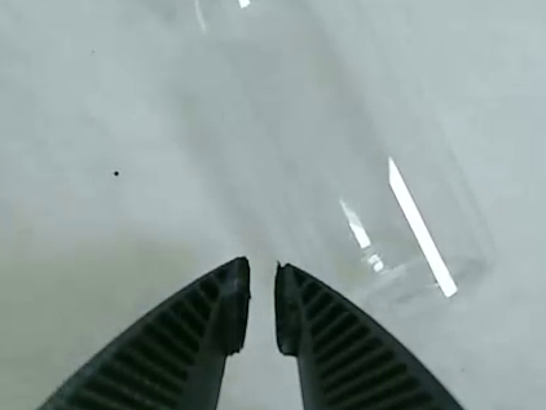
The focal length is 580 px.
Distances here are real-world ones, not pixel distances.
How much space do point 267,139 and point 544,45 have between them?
8.1 centimetres

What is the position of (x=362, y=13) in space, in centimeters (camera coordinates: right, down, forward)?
(2.4, -5.2, 15.9)

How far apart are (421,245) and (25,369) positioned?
11.3 centimetres

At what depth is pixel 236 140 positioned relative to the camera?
0.522 ft

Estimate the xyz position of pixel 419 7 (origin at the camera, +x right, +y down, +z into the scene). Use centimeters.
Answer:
(4.0, -5.4, 15.9)

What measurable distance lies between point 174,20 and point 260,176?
4.7 cm

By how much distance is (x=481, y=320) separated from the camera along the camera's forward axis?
0.161 metres

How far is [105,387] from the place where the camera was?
9.0 centimetres

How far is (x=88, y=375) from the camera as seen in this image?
0.091m

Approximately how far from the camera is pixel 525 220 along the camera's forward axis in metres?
0.161

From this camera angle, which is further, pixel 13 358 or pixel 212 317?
pixel 13 358

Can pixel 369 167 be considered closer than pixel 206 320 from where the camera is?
No

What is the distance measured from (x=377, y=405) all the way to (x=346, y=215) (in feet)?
0.244

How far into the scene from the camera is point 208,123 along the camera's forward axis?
159 millimetres

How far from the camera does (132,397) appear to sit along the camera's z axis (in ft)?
0.291

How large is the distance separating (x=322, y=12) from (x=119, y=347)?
0.105m

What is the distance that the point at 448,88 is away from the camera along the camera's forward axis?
16.0cm

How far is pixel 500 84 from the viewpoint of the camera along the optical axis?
0.160 metres

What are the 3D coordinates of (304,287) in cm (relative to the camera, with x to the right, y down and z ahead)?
(0.7, 1.8, 12.6)

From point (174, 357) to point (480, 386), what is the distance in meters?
0.101

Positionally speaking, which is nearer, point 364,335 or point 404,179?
point 364,335
